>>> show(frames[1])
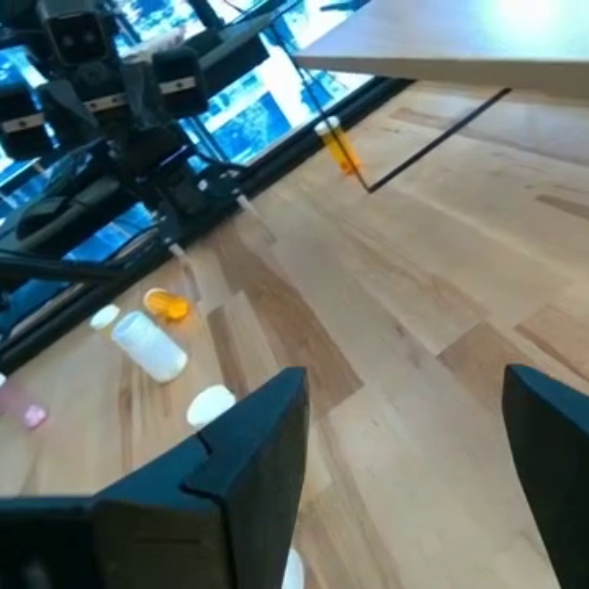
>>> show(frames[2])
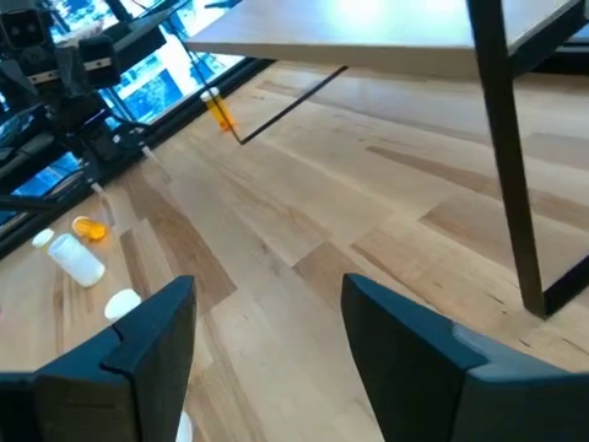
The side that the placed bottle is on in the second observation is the left.
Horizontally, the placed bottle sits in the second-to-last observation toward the left.
